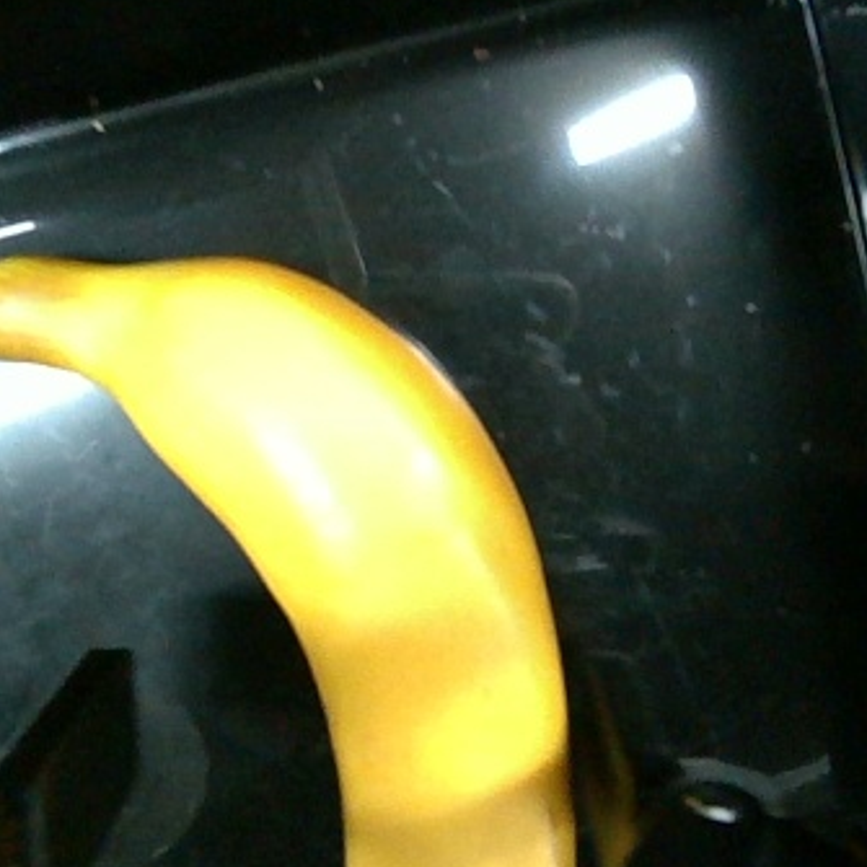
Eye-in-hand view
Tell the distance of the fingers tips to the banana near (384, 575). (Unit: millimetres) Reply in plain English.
Right now, the banana near (384, 575) is 48 mm from the gripper tips.
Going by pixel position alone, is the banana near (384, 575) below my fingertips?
No.
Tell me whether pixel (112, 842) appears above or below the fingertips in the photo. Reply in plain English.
Pixel (112, 842) appears below the fingertips in the photo.
